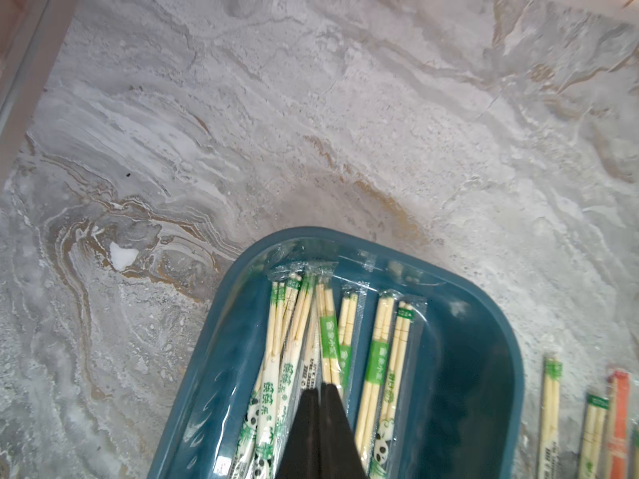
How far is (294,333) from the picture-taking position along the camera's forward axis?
190mm

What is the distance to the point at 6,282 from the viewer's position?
0.624 feet

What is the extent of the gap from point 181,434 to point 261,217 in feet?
0.433

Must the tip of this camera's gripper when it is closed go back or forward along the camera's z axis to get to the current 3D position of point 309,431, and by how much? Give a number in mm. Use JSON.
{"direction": "back", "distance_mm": 25}

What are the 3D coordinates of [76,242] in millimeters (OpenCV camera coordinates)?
(-178, 2, 197)

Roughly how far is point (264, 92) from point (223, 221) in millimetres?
104

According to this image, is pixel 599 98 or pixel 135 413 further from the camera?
pixel 599 98

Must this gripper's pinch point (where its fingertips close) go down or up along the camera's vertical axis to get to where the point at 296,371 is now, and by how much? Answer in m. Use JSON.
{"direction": "down", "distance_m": 0.035}

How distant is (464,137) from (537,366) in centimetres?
17.4

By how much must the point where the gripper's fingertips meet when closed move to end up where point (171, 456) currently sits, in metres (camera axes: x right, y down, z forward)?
(-0.073, 0.047, 0.036)

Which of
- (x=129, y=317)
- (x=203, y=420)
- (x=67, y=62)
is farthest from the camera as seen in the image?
(x=67, y=62)

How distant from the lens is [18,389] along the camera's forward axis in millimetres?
181

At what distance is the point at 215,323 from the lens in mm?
134

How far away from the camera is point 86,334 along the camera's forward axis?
0.188m

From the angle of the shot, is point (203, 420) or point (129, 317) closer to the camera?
point (203, 420)

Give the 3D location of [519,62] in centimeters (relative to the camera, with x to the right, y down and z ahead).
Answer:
(17.2, -14.2, 23.3)

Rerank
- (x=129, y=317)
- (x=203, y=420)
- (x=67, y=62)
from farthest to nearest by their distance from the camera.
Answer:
(x=67, y=62) > (x=129, y=317) > (x=203, y=420)

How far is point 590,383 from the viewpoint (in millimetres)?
199

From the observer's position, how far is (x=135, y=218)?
20.0 centimetres

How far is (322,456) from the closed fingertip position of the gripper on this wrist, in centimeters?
3.2

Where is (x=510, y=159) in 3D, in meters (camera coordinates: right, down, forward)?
(0.156, -0.061, 0.221)

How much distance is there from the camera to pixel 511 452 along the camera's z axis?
5.13 inches

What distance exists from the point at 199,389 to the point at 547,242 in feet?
0.870

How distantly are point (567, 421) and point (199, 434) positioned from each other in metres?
0.258

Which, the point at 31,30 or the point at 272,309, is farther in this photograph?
the point at 31,30

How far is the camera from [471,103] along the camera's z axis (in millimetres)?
226

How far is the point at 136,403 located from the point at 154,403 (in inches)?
0.48
